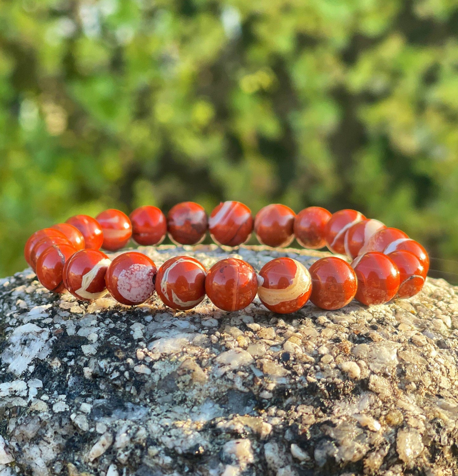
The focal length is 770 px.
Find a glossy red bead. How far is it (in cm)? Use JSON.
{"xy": [181, 282], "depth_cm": 12.1}
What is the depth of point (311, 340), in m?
0.119
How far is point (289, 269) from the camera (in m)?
0.122
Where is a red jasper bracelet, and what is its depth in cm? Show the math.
Location: (229, 275)
Edges: (24, 253), (426, 261)
Size in the image = sqrt((426 - 24)^2 + (261 - 253)^2) = 402 px
Real size ≈ 6.7 cm
Distance from the camera = focal length * real size / size in the image = 770 * 6.7 / 402 = 12.8 cm
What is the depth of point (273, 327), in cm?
12.2
